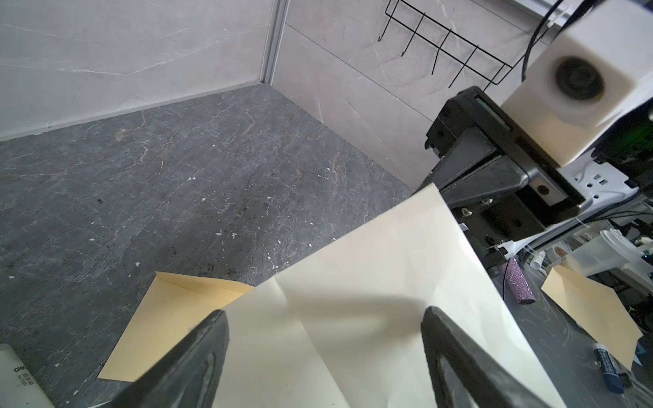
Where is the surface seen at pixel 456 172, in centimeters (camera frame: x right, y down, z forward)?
(8.1, -1.2, 14.3)

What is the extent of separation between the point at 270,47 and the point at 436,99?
56.7 cm

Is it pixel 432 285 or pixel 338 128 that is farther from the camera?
pixel 338 128

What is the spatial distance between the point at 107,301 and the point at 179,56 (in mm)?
511

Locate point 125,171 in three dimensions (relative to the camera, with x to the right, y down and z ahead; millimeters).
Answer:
(-352, -36, 399)

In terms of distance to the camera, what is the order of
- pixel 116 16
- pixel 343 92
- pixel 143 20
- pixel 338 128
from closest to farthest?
pixel 116 16 → pixel 143 20 → pixel 343 92 → pixel 338 128

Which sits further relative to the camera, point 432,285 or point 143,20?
point 143,20

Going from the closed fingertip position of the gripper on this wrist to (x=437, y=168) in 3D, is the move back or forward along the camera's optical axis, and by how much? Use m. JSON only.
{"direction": "forward", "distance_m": 0.053}

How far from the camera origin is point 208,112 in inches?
23.16

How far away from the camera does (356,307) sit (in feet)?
0.331

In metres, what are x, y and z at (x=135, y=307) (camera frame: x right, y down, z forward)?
(-0.242, 0.136, 0.289)

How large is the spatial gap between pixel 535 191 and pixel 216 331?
0.637 feet

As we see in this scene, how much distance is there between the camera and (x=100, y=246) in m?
0.315

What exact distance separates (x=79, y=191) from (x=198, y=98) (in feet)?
1.152

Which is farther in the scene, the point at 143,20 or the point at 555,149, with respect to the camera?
the point at 143,20

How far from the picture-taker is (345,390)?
0.096m

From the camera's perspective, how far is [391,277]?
0.324 ft

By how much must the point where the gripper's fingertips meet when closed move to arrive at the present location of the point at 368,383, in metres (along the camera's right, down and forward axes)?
(0.019, 0.024, 0.003)

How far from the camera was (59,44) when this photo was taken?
369 mm

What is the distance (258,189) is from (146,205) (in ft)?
0.629

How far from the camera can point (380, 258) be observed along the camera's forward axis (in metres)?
0.100

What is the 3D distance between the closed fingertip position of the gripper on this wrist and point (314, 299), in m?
0.010

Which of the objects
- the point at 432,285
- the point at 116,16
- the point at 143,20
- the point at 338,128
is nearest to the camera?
the point at 432,285

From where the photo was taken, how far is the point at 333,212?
1.748 feet

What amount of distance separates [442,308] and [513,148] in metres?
0.107

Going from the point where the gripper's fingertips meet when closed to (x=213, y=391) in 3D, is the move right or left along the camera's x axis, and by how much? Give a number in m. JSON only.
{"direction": "left", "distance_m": 0.040}

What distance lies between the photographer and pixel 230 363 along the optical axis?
94 millimetres
